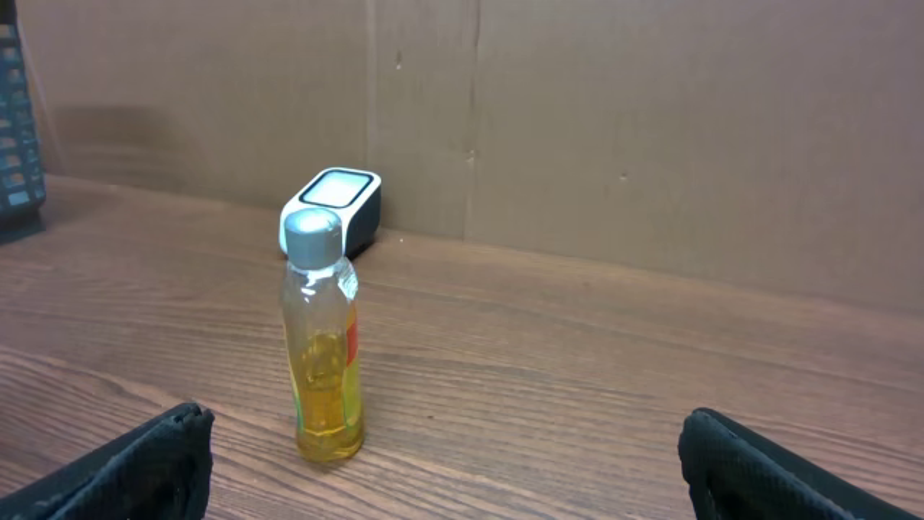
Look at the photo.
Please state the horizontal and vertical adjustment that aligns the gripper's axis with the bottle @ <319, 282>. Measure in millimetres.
Left: 79 mm; down: 51 mm.
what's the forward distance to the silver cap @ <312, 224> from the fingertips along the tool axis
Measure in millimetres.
166 mm.
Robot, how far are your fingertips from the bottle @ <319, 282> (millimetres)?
186 mm.
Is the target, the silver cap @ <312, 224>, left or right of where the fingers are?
Left.
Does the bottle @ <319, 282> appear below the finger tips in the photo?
No.
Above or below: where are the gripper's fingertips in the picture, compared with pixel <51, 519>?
Above.
